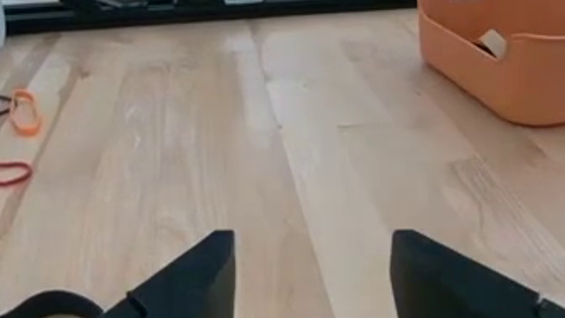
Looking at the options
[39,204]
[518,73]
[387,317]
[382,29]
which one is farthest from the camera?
[382,29]

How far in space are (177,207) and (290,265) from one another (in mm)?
90

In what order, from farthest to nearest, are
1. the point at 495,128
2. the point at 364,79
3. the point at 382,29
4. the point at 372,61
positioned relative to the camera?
1. the point at 382,29
2. the point at 372,61
3. the point at 364,79
4. the point at 495,128

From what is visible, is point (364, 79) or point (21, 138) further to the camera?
point (364, 79)

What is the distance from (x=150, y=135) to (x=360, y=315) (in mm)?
236

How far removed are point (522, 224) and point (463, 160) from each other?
75 mm

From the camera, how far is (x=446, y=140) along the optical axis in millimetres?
423

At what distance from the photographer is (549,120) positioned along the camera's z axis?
1.411 feet

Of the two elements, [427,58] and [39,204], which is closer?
[39,204]

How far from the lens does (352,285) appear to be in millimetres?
291

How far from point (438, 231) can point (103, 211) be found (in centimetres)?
20.9

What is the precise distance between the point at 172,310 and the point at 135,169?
0.334m

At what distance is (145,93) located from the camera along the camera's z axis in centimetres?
50.5

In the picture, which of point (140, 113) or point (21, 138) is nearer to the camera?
point (21, 138)

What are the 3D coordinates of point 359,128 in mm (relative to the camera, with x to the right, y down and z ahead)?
(60, -24, 441)

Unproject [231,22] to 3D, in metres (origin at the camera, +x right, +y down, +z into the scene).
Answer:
(-0.065, -0.170, 0.682)

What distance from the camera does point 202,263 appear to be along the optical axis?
0.289ft

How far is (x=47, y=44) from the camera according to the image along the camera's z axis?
24.66 inches

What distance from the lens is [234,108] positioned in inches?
18.65

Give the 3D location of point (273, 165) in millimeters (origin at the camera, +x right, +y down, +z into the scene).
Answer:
(-7, 5, 394)

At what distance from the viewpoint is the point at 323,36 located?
632 millimetres

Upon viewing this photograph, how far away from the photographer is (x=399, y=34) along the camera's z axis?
633mm

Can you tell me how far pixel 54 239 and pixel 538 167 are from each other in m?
0.326
